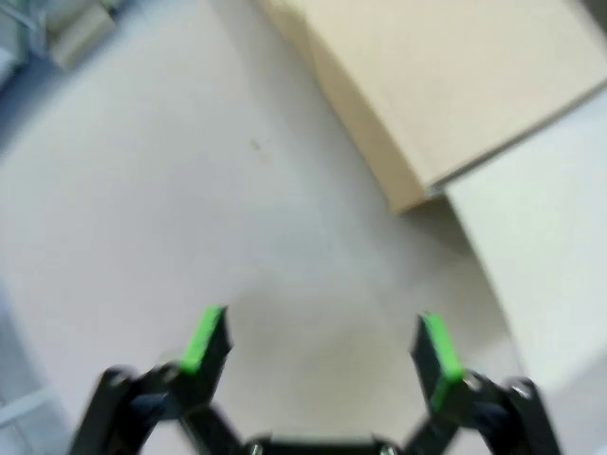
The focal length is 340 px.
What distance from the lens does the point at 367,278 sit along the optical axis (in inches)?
9.31

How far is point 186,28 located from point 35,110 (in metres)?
0.201

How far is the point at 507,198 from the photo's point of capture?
12.8 cm

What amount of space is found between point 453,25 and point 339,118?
12.2 cm

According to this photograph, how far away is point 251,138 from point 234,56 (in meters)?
0.077

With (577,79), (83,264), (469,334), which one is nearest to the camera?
(577,79)

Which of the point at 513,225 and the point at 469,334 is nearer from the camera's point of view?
the point at 513,225

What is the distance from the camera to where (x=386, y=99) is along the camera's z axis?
13.3 centimetres

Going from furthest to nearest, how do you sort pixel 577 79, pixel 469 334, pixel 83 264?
pixel 83 264
pixel 469 334
pixel 577 79

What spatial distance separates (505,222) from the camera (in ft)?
0.421

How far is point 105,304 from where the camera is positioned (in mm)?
263

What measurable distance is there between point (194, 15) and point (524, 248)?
1.036 ft

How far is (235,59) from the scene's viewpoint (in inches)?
10.03

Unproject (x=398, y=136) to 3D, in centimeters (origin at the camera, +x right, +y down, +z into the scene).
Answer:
(3.8, -3.9, 13.2)

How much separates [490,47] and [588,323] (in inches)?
5.64

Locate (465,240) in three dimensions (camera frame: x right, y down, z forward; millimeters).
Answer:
(115, 6, 228)

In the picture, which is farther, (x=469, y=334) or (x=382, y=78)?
(x=469, y=334)

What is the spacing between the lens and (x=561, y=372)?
128mm

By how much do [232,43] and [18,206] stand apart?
285 mm

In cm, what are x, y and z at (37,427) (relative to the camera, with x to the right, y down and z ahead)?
(-32.4, 23.7, 27.6)

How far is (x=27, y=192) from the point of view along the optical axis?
0.281m

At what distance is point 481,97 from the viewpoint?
12.8 centimetres
